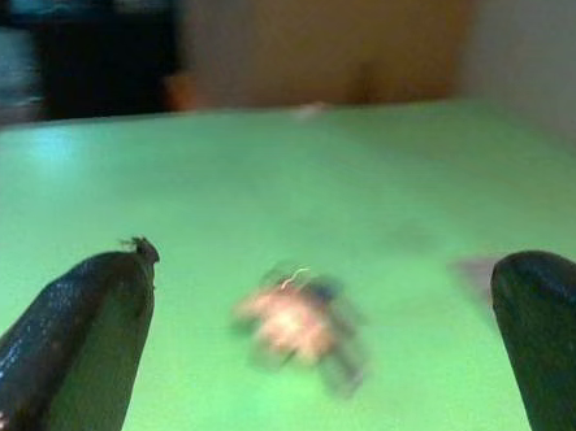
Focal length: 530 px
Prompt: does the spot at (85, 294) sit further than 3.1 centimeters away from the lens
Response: Yes.

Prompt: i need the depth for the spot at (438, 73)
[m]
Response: Around 0.80 meters.

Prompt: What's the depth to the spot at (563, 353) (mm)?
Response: Around 76 millimeters.

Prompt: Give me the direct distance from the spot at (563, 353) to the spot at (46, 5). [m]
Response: Around 1.00 meters.

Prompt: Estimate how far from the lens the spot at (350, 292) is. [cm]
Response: Around 36 centimeters.

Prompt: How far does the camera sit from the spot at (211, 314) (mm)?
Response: Around 326 millimeters.

